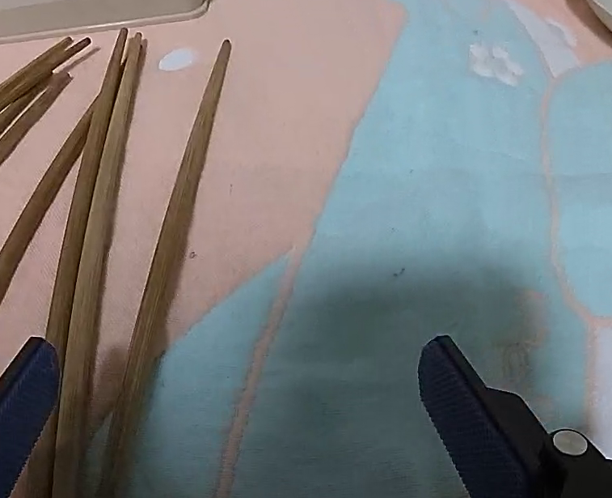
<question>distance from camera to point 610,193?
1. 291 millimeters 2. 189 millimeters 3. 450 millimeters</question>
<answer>2</answer>
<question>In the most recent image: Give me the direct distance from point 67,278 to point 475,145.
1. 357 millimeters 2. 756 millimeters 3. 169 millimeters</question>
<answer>3</answer>
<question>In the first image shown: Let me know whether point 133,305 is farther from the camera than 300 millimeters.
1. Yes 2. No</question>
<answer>2</answer>
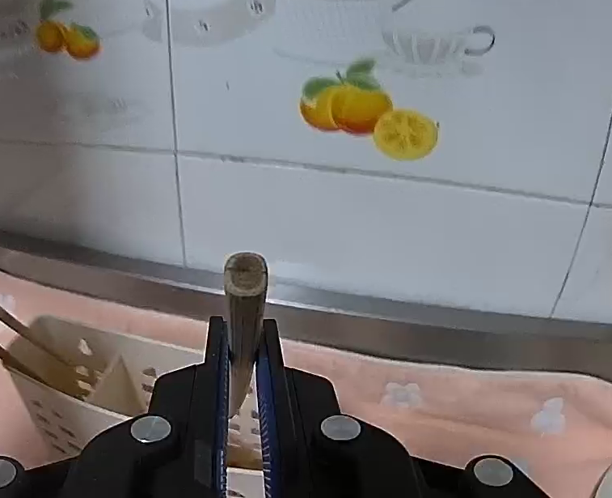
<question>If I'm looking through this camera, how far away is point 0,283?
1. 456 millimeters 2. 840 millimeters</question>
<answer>1</answer>
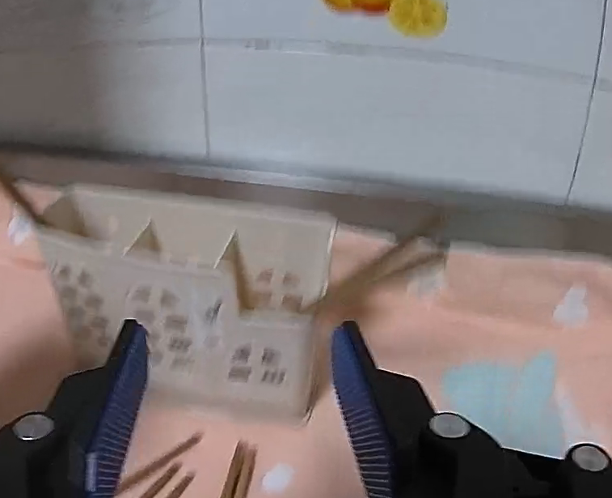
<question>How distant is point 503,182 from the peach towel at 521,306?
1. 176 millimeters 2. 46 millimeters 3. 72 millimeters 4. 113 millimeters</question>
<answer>4</answer>
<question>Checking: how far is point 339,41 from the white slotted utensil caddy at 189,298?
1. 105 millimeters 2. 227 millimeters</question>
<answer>2</answer>
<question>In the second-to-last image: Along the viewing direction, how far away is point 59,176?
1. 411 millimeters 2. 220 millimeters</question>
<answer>1</answer>
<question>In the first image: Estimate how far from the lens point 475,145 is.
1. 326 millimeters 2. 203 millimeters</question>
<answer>2</answer>
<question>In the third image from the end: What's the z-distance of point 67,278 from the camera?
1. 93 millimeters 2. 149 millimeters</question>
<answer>2</answer>
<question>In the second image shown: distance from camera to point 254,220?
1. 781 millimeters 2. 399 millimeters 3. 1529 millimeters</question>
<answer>2</answer>
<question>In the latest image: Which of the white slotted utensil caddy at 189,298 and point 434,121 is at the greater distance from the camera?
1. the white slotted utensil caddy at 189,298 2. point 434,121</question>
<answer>2</answer>
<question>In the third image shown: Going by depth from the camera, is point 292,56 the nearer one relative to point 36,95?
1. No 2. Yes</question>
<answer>2</answer>
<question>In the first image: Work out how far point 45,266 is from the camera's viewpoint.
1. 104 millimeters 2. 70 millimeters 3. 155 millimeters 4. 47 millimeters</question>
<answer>3</answer>
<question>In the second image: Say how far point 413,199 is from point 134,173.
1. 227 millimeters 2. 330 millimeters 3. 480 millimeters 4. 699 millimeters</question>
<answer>1</answer>
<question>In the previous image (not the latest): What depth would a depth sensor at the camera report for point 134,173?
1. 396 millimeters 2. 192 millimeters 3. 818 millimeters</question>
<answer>1</answer>
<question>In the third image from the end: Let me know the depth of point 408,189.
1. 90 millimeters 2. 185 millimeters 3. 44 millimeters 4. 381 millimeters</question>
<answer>2</answer>
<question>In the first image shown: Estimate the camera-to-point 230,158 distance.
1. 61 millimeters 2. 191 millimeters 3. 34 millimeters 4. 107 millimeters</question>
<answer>2</answer>
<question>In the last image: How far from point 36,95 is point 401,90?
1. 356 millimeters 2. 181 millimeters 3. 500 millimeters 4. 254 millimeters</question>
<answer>1</answer>
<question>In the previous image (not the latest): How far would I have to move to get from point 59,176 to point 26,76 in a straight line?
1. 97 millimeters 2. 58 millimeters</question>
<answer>1</answer>
